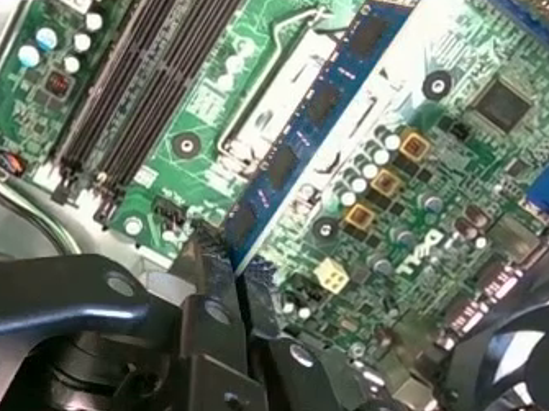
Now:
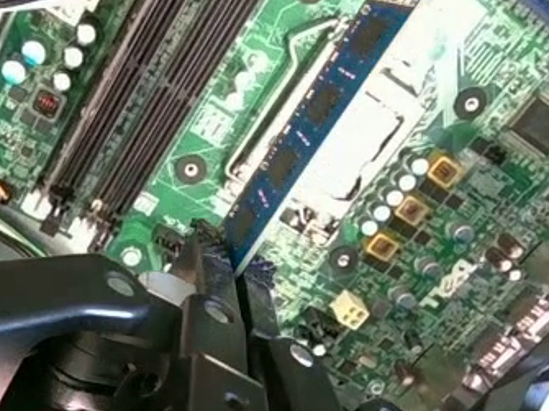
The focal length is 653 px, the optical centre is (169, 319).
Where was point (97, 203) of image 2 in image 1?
[102, 176]
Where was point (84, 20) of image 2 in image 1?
[92, 9]
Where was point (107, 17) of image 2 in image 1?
[112, 7]
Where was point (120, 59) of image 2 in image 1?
[123, 44]
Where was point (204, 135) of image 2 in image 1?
[198, 113]
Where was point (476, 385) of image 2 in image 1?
[448, 347]
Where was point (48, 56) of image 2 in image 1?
[59, 42]
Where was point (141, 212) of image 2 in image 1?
[142, 184]
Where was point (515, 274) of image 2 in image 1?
[481, 241]
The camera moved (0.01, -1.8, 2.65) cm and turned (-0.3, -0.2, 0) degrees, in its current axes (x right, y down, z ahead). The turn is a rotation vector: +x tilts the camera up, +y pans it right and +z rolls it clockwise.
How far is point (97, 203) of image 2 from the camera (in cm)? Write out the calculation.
Same point in image 1: (102, 176)
Lens distortion: small
Without the rotation = (102, 176) rotated by (0.3, 0.2, 0) degrees = (104, 172)
Shift in y = 172 − 203 = -31 px
Pixels from centre = 172 − 319 = -147 px
Depth = (focal length × move down − pixels from centre × move ahead) ÷ shift = (653 × (-1.8) − (-147) × 2.65) ÷ (-31) = (-1175.4 − (-389.55)) ÷ (-31) = -785.85 ÷ (-31) = 25.4 cm
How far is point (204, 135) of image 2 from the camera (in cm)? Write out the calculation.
Same point in image 1: (198, 113)
Lens distortion: small
Without the rotation = (198, 113) rotated by (0.3, 0.2, 0) degrees = (200, 109)
Shift in y = 109 − 135 = -26 px
Pixels from centre = 109 − 319 = -210 px
Depth = (focal length × move down − pixels from centre × move ahead) ÷ shift = (653 × (-1.8) − (-210) × 2.65) ÷ (-26) = (-1175.4 − (-556.5)) ÷ (-26) = -618.9 ÷ (-26) = 23.8 cm
